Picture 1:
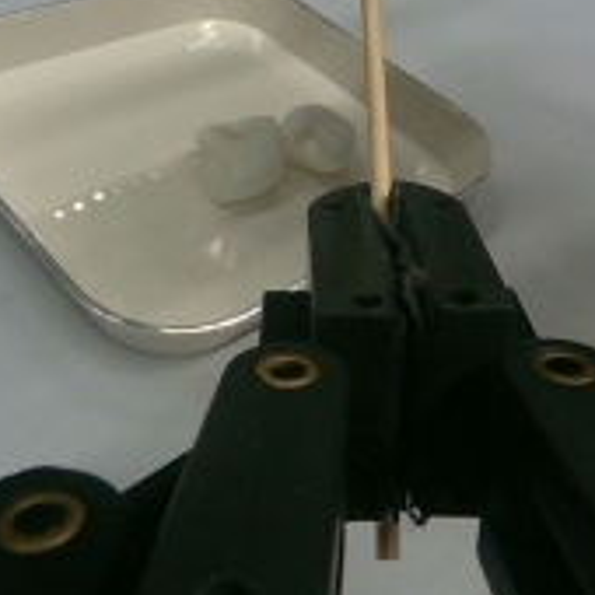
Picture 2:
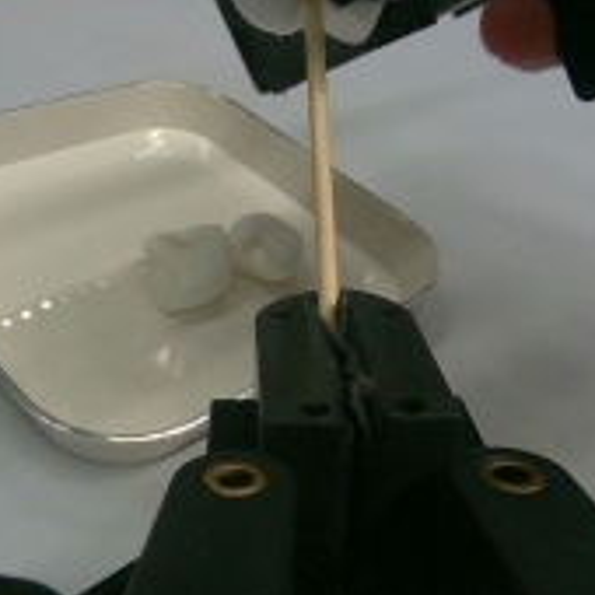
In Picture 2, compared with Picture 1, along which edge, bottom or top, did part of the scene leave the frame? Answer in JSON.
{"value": "bottom"}
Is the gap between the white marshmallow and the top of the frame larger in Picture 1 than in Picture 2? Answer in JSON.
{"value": "no"}
